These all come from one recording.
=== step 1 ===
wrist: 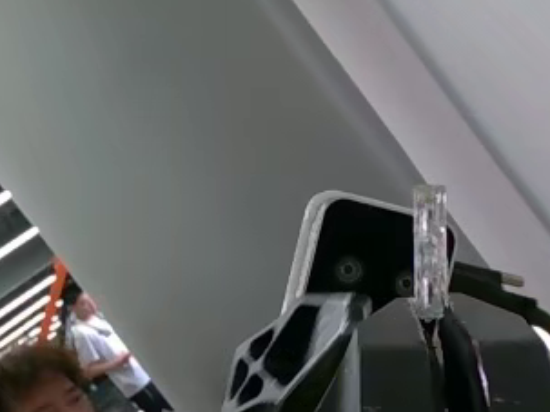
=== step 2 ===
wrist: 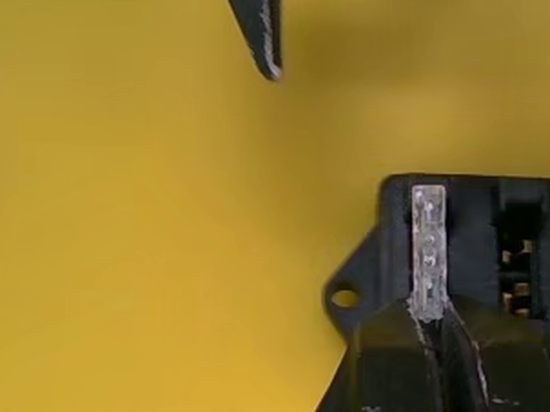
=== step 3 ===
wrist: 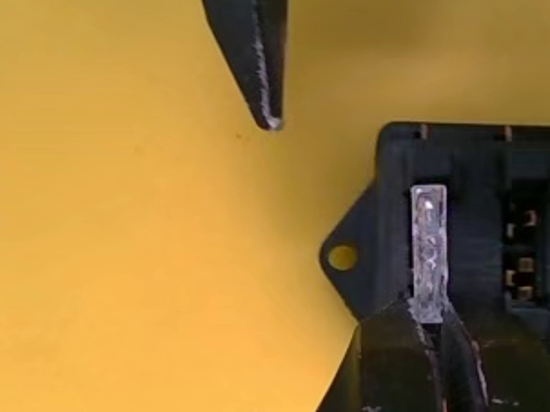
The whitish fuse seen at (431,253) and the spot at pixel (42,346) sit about 7.3 cm from each other.
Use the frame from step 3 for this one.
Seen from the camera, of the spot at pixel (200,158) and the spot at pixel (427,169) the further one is the spot at pixel (200,158).
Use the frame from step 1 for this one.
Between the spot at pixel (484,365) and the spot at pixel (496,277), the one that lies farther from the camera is the spot at pixel (496,277).
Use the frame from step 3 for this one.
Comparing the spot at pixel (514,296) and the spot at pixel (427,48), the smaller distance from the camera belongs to the spot at pixel (514,296).
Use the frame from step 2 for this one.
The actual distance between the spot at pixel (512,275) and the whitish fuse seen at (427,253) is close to 1.5 cm.
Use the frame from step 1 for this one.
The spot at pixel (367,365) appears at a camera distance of 7.1 cm.
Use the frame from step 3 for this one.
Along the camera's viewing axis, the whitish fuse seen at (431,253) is 9.9 cm out.
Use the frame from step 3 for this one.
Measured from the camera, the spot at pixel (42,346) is 13.1 cm away.
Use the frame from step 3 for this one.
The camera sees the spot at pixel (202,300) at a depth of 12.8 cm.
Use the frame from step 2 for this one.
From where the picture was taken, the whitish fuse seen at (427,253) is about 10.5 cm away.
